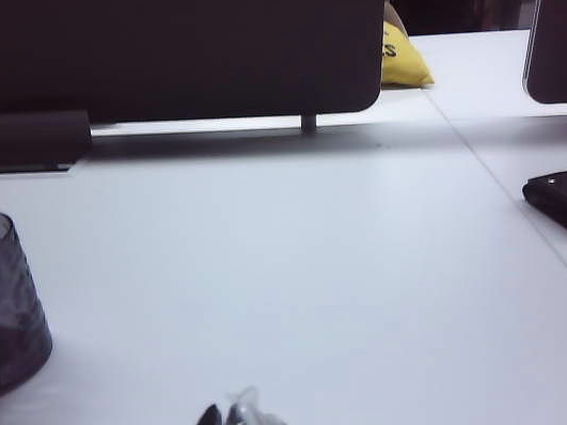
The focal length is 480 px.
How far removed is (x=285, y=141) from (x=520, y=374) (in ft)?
1.518

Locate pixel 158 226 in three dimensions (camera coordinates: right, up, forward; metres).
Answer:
(-0.127, -0.015, 0.488)

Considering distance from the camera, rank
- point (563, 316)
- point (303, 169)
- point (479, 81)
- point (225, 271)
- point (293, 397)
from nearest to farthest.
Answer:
point (293, 397)
point (563, 316)
point (225, 271)
point (303, 169)
point (479, 81)

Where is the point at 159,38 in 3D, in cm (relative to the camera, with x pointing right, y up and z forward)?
(-17.2, 24.0, 67.3)

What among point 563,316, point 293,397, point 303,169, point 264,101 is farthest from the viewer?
point 264,101

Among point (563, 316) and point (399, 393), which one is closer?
point (399, 393)

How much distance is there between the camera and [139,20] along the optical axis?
2.171ft

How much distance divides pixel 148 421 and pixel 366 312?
16.6cm

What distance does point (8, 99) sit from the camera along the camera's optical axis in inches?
28.38

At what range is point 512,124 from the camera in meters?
0.700

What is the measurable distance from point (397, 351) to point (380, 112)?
1.758 ft

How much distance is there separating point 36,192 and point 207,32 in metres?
0.308

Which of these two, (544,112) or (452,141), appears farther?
(544,112)

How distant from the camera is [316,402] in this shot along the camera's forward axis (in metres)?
0.287

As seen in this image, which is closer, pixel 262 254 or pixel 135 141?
pixel 262 254

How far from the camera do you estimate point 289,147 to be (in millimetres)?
670

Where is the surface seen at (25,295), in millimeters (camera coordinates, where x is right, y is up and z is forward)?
(-163, -52, 303)

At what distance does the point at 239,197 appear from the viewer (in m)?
0.540

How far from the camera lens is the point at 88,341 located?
0.343 metres

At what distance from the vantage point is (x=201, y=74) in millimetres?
695

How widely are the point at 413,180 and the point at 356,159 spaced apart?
0.296 ft

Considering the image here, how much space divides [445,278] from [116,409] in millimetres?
258

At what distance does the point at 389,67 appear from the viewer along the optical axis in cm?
91.2
